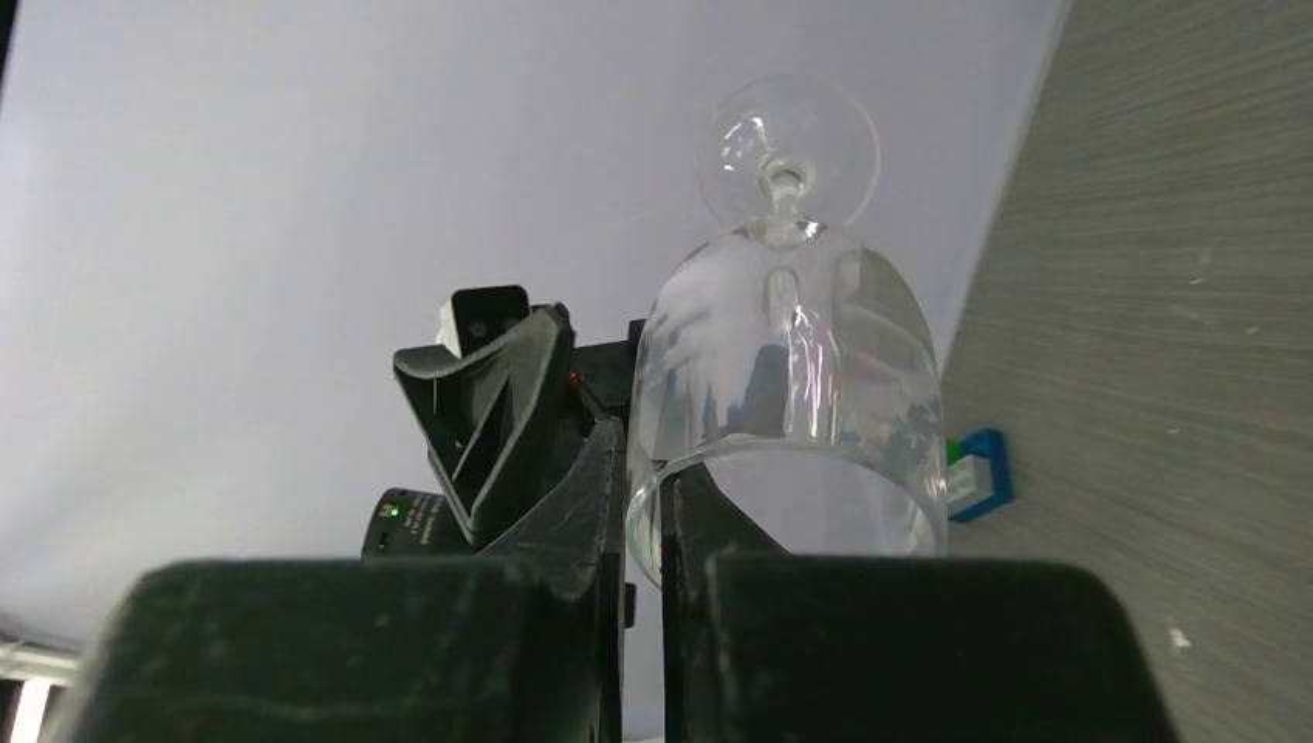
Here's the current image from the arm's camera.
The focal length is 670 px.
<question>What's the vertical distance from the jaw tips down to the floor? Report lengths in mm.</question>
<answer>370</answer>
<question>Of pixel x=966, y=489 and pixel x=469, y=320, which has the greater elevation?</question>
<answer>pixel x=469, y=320</answer>
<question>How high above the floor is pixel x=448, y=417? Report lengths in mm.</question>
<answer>425</answer>
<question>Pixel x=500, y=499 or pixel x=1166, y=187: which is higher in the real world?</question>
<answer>pixel x=500, y=499</answer>
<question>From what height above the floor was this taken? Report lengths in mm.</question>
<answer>397</answer>
